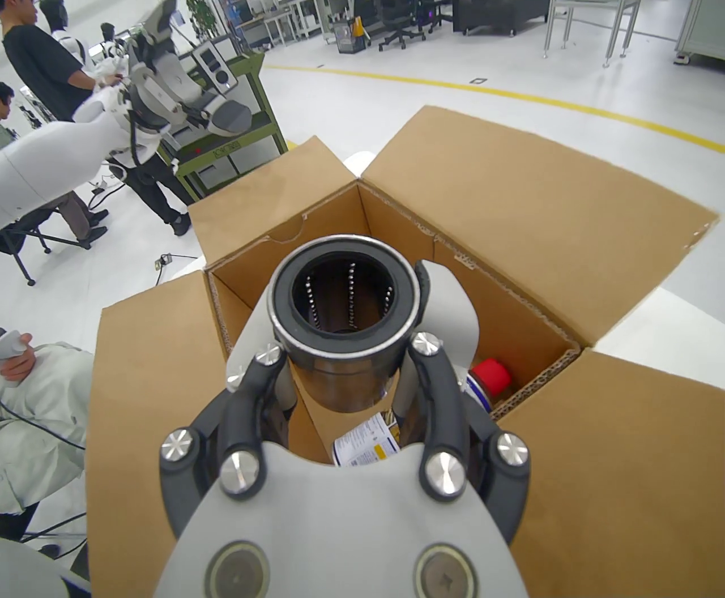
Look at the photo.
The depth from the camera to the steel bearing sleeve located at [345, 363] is 0.081 meters.
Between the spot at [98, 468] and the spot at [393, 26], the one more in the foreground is the spot at [98, 468].
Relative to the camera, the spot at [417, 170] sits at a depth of 0.293 meters.
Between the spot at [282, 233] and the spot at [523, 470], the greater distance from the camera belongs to the spot at [282, 233].
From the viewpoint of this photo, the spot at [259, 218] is 0.360 meters away.
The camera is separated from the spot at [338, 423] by 0.320 meters.
